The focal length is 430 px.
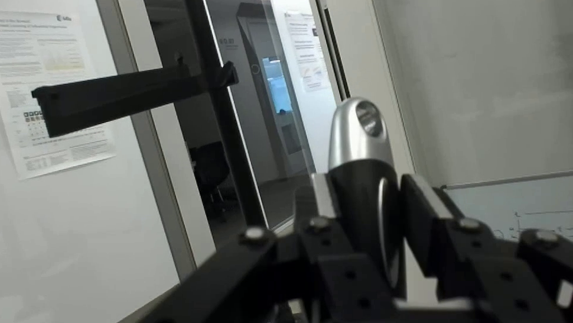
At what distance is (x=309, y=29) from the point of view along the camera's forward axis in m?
4.233

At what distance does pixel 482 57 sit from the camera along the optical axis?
1.480m

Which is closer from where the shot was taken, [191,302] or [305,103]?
[191,302]

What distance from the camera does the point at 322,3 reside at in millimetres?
1584

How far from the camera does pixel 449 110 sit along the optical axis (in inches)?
62.26

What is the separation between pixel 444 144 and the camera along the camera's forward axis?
1.627 metres

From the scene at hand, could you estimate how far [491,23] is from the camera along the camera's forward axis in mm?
1440

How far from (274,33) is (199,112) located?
1027mm

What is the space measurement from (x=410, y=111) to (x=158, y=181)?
1039 mm

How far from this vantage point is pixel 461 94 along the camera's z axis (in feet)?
5.082

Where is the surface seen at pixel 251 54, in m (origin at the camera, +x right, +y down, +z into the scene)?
(-0.314, -0.952, 3.844)

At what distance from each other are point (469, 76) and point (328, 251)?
1572 millimetres

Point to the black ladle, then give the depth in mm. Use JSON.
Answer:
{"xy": [360, 138], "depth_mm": 168}

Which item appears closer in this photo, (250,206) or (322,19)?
(250,206)

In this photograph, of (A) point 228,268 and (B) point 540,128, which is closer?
(A) point 228,268

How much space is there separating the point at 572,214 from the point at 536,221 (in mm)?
114

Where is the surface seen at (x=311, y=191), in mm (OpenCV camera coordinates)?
(9, 11, 155)

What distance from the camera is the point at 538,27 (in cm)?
138.0
